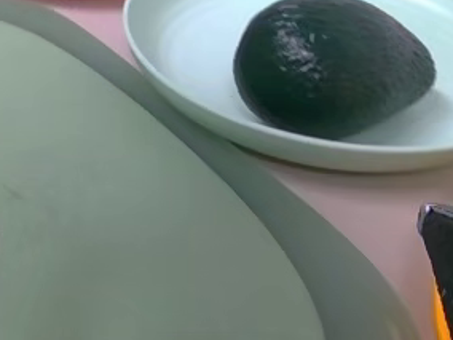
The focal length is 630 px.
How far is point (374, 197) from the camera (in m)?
0.229
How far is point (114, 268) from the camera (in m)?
0.203
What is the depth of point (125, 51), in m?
0.300
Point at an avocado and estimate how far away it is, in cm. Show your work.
Position in the image: (327, 64)
Opposite edges: (235, 66), (434, 66)
Size in pixels = 434 - 235 = 199 px
Actual size: about 7.6 cm
Distance from the camera = focal length * actual size / size in pixels = 630 * 7.6 / 199 = 24.1 cm
